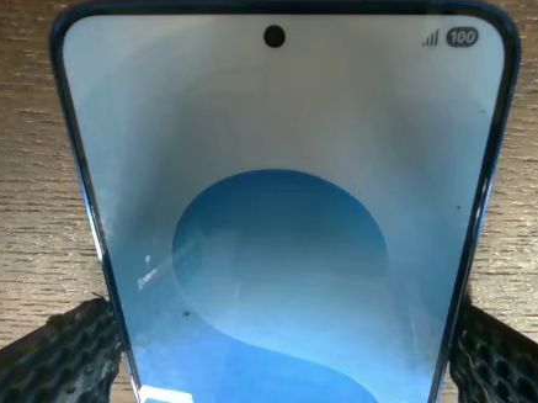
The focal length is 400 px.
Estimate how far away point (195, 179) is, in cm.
7.2
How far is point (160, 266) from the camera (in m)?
0.08
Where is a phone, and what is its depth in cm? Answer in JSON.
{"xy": [286, 123], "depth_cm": 6.7}
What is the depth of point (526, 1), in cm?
6.8
